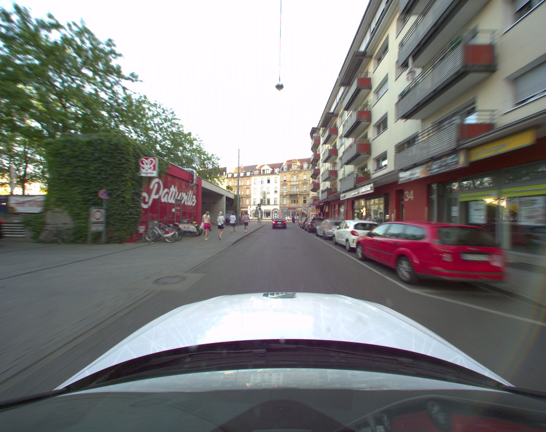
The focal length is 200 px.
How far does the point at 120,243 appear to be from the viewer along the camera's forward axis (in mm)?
10088

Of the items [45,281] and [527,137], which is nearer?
[45,281]

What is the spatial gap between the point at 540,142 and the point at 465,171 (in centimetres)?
249

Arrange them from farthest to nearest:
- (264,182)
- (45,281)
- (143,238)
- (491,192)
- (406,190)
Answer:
1. (264,182)
2. (406,190)
3. (143,238)
4. (491,192)
5. (45,281)

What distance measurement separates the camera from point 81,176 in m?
10.1

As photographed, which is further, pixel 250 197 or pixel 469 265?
pixel 250 197

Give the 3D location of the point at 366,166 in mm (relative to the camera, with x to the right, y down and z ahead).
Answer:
(8430, -4470, 19152)

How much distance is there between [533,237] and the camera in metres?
9.00

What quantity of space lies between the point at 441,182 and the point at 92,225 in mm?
16753

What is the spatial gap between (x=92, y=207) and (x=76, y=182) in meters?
1.46

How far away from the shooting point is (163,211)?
13.8 m

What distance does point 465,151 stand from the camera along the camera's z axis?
24.0ft

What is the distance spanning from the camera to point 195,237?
14307 millimetres

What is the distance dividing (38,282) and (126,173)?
679cm

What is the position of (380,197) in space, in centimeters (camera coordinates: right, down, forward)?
(949, -155, 1872)

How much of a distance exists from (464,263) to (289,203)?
66045 mm

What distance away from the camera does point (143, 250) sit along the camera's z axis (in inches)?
358

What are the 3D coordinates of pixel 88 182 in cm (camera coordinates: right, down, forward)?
(-934, -156, 1015)

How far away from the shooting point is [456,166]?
24.8ft

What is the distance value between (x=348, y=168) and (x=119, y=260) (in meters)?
22.0

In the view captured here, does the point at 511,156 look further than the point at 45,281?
Yes

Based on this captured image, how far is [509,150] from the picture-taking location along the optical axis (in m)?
6.00

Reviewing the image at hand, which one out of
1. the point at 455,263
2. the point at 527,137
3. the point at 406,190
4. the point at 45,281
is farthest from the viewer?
the point at 406,190
